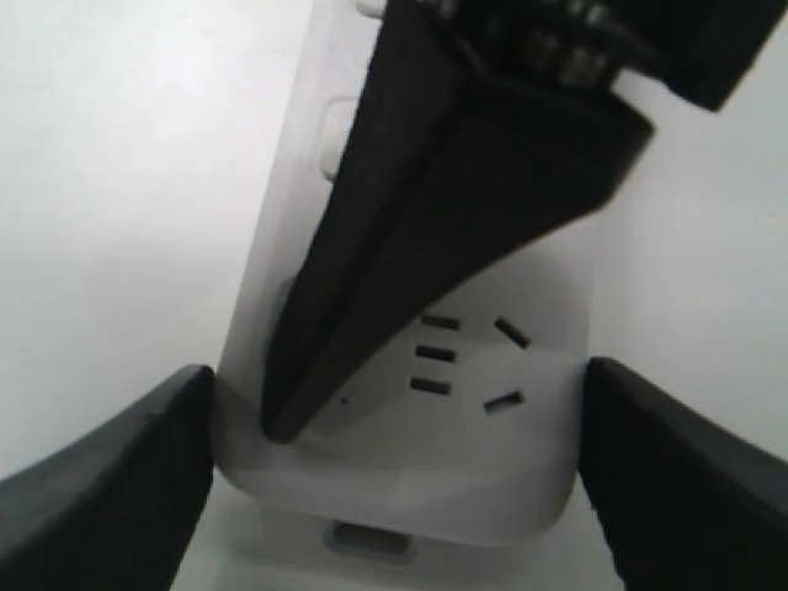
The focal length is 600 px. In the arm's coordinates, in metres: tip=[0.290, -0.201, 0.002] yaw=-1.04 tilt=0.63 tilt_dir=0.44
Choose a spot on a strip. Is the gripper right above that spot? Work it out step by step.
Strip: pixel (406, 457)
Going straight down, the gripper lands at: (400, 429)
Error right in the image ≈ 0.001 m
Error up in the image ≈ -0.005 m
Image right, in the arm's axes = (cos(yaw), sin(yaw)) = (cos(-1.04), sin(-1.04)) = (0.506, -0.862)
Image up, in the arm's axes = (-sin(yaw), cos(yaw)) = (0.862, 0.506)
Move = error right × image right + error up × image up = 0.001 × (0.506, -0.862) + (-0.005) × (0.862, 0.506) = (-0.004, -0.003) m
Goal = tip + move = (0.290, -0.201) + (-0.004, -0.003) = (0.286, -0.204) m
Length of the move = √((-0.004)² + (-0.003)²) = 0.005 m
Lined up (within 0.02 m)? 0.005 < 0.02, so yes
